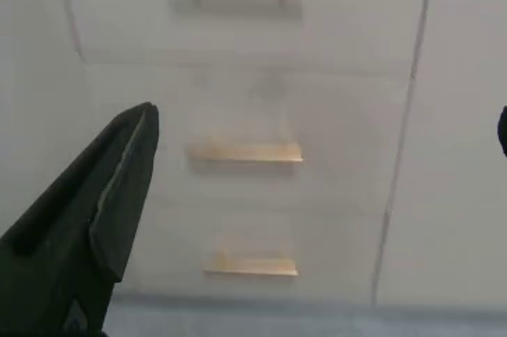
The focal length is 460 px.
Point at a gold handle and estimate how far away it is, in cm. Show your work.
Pixel: (224, 152)
Edges: (187, 152), (301, 152)
Size in the image = 301 − 187 = 114 px
Actual size ≈ 15.5 cm
Depth = focal length × actual size ÷ size in the image = 460 × 15.5 ÷ 114 = 62.5 cm
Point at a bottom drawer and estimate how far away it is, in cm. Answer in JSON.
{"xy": [197, 240], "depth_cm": 72.4}
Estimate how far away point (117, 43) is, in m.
0.529
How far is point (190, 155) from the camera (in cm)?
62.3
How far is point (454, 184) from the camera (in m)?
0.642
